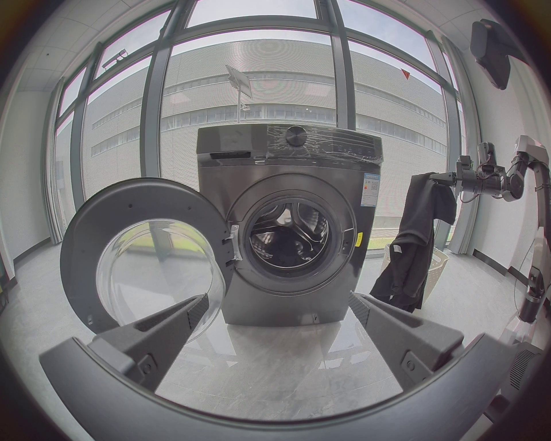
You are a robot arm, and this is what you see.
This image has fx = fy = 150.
Q: Tell me which of pixel x=290, y=324 and the open door at pixel x=144, y=252 sits nearer to the lens. Tell me briefly.
A: The open door at pixel x=144, y=252, it seems.
Q: Pixel x=322, y=282 and the open door at pixel x=144, y=252: distance? Tell me briefly.
A: Around 568 mm, point to point.
Q: Now find how far pixel x=234, y=101 is from pixel x=226, y=200. Answer in a sentence.
A: My estimate is 923 mm.
Q: Which one is deeper in the image, pixel x=234, y=101 or pixel x=245, y=345? Answer in a sentence.
A: Pixel x=234, y=101 is further away.
Q: Guess how far pixel x=226, y=200 is from the lens. Answer in a sentence.
A: That's 438 mm.
Q: Depth to pixel x=252, y=334, please. Tell me briefly.
A: 592 mm.
